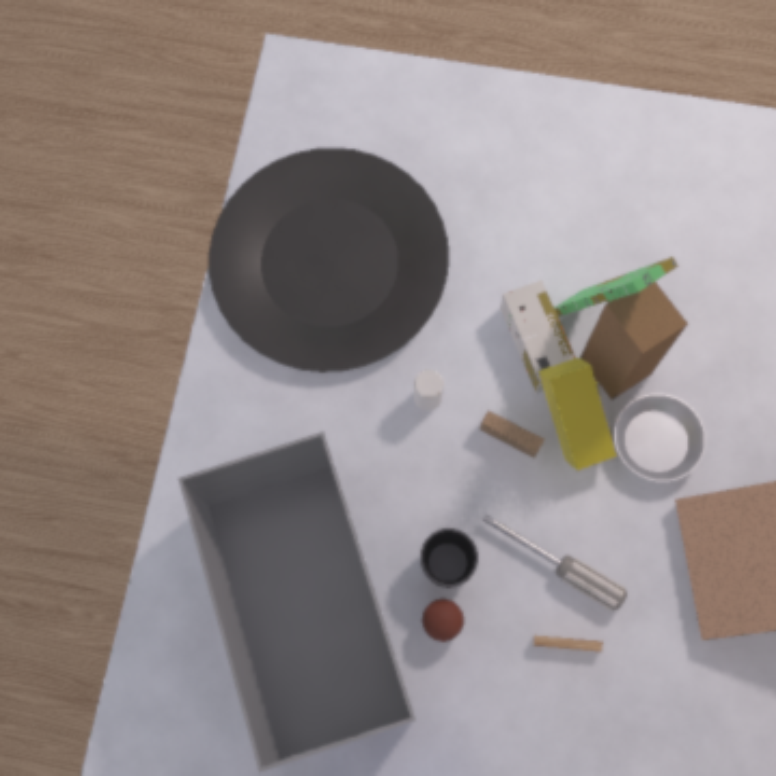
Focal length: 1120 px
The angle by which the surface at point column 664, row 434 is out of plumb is 90 deg.
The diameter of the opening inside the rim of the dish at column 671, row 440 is 3.3 in.
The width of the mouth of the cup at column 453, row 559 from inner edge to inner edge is 2.0 in.
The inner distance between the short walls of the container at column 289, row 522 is 9.8 in.
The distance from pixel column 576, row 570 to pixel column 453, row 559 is 4.6 in.
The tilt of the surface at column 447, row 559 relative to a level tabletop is 1 deg.
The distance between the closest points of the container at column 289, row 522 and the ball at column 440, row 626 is 1.3 in.
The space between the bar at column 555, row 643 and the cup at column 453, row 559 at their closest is 3.1 in.
